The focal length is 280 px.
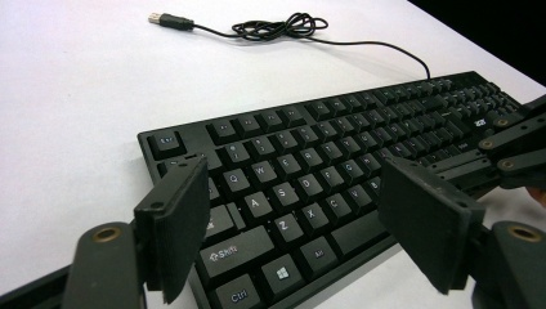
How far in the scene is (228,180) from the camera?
0.535 feet

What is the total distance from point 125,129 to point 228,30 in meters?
0.190

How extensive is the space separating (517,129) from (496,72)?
354 millimetres

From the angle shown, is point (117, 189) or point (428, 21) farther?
point (428, 21)

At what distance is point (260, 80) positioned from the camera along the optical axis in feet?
0.902

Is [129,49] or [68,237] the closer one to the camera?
[68,237]

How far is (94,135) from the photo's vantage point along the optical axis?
186 mm

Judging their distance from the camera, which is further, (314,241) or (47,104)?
(47,104)

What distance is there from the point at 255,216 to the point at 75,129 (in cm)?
13.7

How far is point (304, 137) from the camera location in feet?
0.664

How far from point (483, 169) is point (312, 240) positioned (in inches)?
4.90

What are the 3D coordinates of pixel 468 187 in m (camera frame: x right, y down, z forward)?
(0.132, 0.022, 0.188)

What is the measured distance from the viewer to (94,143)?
182mm

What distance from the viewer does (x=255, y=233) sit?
14.8cm

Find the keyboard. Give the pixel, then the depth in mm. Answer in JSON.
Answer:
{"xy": [322, 168], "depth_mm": 194}

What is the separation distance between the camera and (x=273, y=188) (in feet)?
0.551

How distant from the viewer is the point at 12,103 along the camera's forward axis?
0.611ft

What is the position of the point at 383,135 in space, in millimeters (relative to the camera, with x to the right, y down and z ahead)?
(90, -15, 228)
